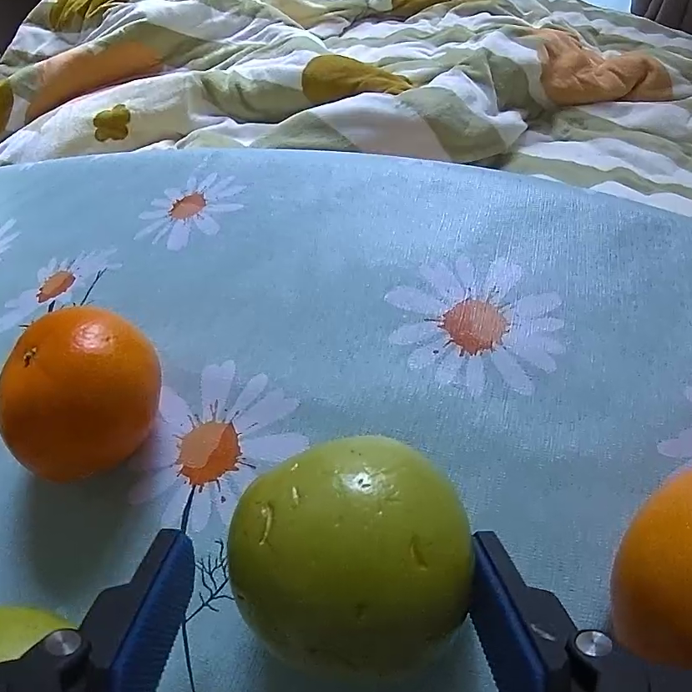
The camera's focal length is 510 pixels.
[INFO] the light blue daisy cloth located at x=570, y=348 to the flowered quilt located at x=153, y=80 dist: 74.6 centimeters
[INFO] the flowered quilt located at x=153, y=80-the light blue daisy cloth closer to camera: The light blue daisy cloth
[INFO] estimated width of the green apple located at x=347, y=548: 4.9 centimeters
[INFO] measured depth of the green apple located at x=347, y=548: 9.0 centimeters
